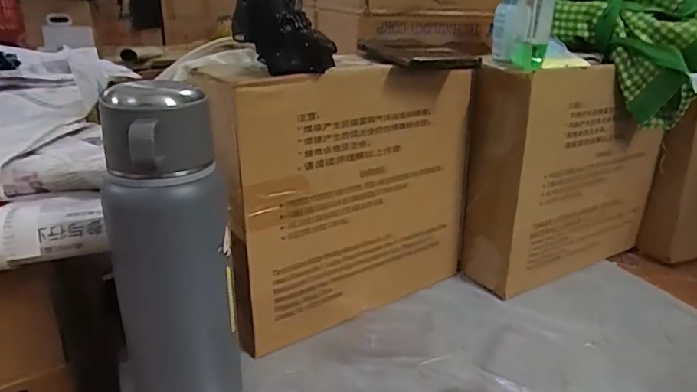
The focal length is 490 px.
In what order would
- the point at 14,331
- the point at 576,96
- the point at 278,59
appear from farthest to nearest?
the point at 576,96
the point at 14,331
the point at 278,59

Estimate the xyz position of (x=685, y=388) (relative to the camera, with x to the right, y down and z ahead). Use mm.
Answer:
(319, 183, 446)

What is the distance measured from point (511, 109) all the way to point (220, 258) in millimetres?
333

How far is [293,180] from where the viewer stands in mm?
446

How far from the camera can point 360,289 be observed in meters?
0.54

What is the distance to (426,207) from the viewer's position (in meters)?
0.56

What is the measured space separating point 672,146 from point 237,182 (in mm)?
567

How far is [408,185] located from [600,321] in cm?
26.1

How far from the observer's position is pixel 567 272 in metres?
0.62

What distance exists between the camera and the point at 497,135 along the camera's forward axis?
0.53 m

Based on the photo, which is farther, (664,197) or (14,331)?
(664,197)

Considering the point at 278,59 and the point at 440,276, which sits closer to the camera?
the point at 278,59

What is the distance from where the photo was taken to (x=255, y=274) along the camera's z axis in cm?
45.9

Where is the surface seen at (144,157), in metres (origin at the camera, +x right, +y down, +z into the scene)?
(-0.122, -0.024, 0.302)

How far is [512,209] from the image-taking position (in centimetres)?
54.4

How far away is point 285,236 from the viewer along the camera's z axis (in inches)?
18.33

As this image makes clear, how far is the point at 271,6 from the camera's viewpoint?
1.444 ft

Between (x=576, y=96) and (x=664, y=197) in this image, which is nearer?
(x=576, y=96)

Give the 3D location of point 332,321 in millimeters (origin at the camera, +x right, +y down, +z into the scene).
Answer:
(-17, 135, 532)

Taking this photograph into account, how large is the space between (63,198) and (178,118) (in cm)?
18.4

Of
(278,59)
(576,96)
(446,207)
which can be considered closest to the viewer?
(278,59)

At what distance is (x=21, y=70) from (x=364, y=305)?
1141 millimetres

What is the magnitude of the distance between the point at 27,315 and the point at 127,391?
115mm
